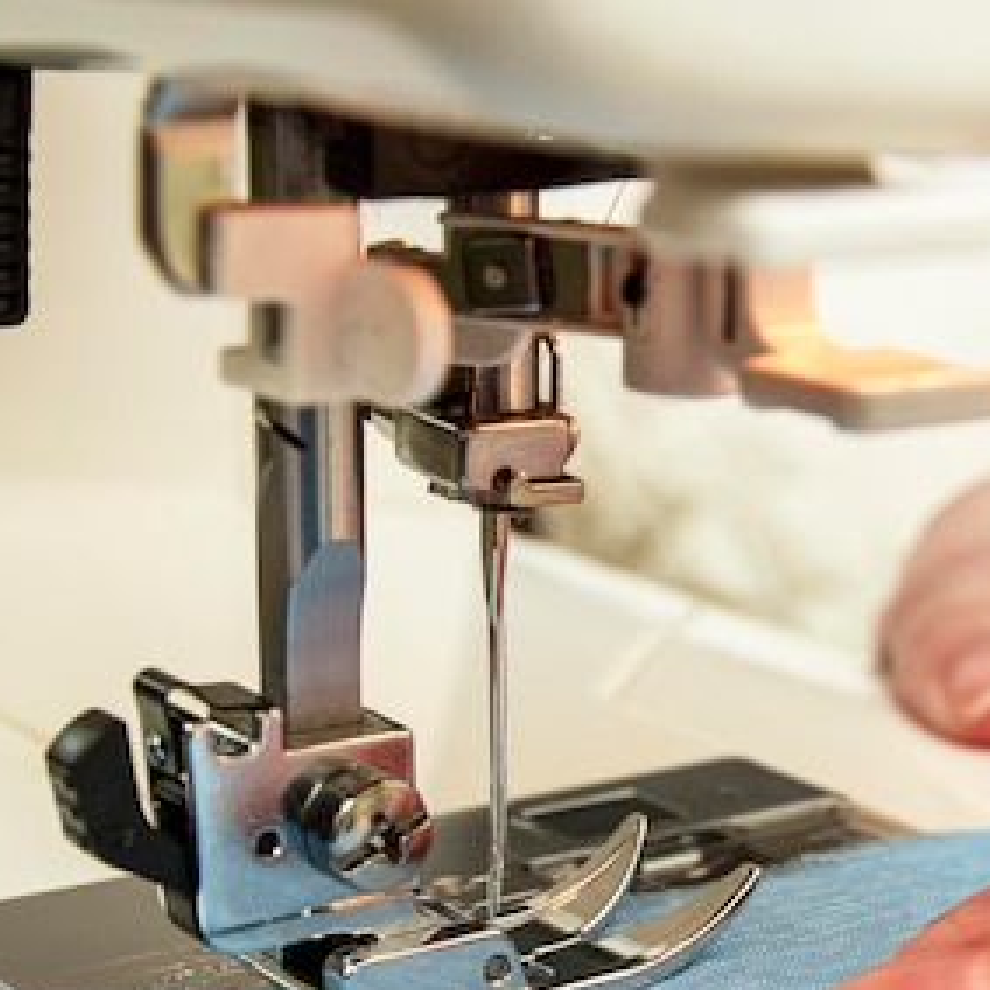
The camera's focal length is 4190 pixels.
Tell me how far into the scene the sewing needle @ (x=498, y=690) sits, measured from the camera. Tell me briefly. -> Along the camera's viewing axis, the sewing needle @ (x=498, y=690) is 28 centimetres out.
